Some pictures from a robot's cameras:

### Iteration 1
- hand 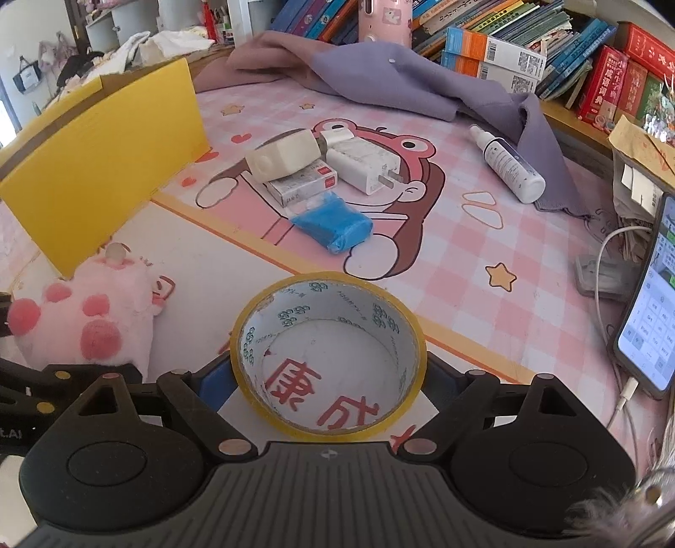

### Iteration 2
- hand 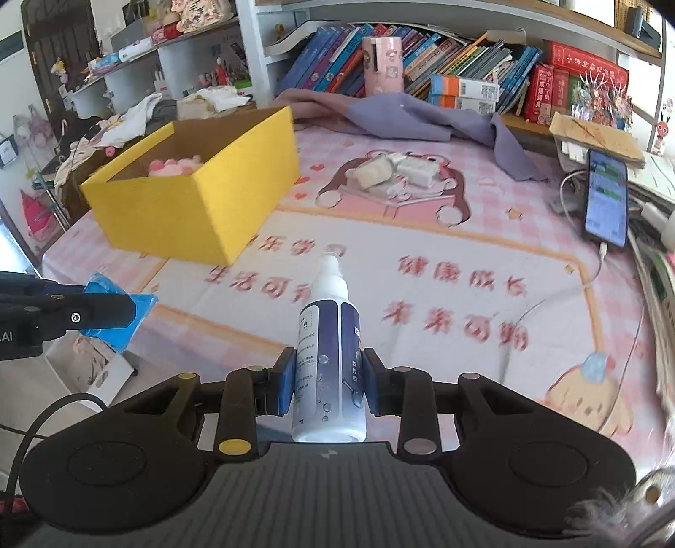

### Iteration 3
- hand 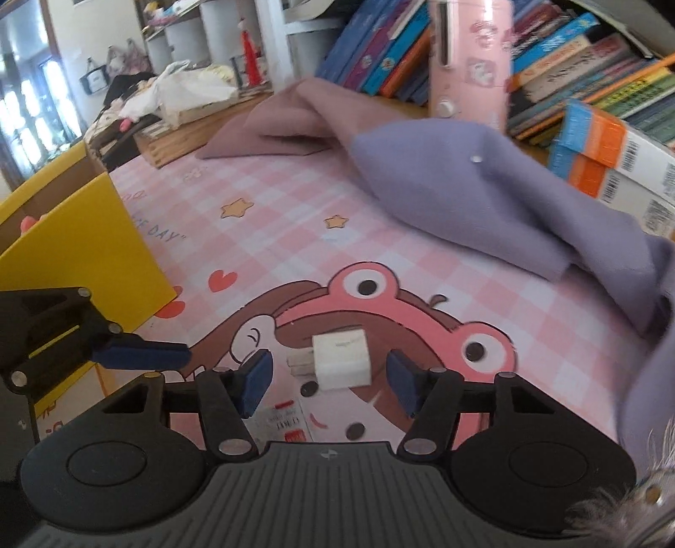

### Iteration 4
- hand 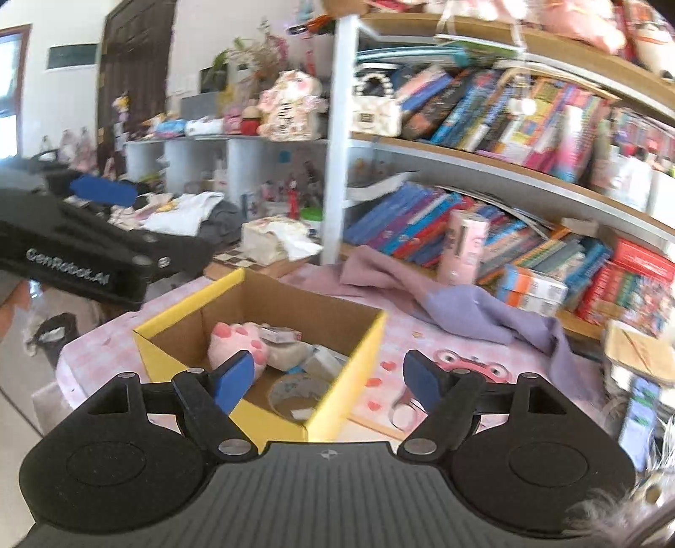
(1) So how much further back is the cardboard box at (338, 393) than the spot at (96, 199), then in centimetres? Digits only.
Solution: 12
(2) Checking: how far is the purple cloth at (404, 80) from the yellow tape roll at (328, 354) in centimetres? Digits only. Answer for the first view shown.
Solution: 35
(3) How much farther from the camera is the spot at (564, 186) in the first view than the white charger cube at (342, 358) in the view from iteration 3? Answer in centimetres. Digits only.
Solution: 10
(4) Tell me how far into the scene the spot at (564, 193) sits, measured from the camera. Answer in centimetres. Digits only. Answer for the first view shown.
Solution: 26
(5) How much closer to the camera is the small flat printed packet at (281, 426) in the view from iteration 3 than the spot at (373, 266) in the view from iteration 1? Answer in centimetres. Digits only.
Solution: 7
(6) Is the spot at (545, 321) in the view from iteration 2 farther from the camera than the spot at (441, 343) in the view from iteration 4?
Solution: No.
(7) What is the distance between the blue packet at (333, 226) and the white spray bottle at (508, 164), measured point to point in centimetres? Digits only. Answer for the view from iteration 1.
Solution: 19
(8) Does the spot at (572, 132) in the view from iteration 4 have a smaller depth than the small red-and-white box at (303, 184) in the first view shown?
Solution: No.
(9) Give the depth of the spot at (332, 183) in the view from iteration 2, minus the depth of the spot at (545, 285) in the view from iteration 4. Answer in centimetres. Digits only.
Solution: -9
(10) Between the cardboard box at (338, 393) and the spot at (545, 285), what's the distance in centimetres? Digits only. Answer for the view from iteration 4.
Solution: 52
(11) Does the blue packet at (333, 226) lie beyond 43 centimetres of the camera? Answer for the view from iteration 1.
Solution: No.
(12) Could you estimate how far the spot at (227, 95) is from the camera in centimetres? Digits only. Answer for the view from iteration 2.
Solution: 59
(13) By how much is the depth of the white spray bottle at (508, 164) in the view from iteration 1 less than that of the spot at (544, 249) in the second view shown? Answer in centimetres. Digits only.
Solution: 6
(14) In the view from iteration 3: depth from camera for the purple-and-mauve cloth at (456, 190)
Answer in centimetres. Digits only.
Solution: 21
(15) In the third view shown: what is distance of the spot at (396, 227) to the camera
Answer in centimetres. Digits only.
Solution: 26
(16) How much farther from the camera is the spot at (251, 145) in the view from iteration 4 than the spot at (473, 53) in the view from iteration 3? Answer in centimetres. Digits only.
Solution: 76
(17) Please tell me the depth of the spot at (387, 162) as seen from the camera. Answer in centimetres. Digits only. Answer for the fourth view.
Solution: 88
